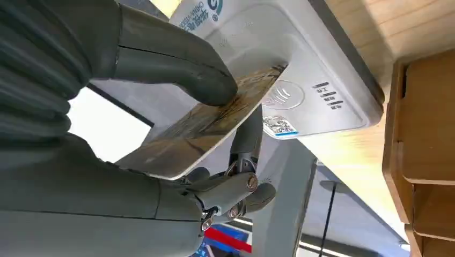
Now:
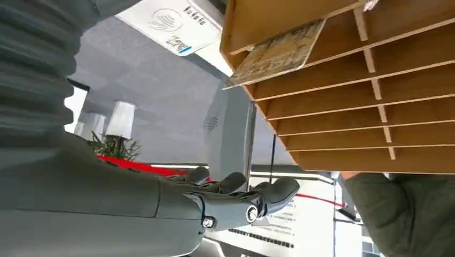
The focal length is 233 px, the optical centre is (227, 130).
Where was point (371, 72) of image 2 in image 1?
out of view
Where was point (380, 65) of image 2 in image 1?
out of view
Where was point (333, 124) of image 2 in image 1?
out of view
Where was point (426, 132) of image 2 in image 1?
out of view
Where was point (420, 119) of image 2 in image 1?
out of view
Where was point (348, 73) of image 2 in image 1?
out of view
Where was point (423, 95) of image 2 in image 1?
out of view
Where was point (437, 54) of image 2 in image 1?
out of view
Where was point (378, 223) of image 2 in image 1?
out of view
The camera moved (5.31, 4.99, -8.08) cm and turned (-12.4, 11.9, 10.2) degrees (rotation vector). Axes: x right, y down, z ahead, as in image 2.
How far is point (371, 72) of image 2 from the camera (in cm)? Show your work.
Same point in image 1: out of view, so can't triangulate
Depth by eye ≈ 15.9 cm
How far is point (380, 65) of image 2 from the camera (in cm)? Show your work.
Same point in image 1: out of view, so can't triangulate
Depth by eye ≈ 15.7 cm
